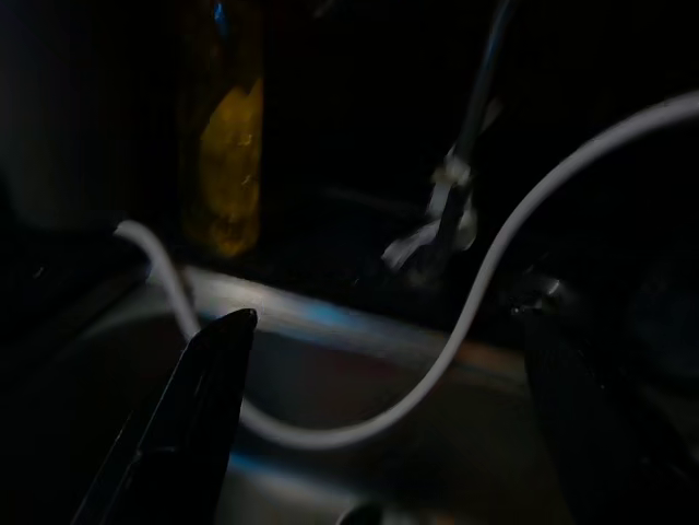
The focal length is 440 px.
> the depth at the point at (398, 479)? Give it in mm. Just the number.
394
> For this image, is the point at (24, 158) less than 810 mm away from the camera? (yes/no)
yes
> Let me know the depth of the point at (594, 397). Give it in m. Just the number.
0.075
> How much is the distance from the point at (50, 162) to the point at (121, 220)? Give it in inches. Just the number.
2.9
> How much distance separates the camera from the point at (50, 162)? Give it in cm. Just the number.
35.6
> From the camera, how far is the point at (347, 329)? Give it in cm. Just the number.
37.2
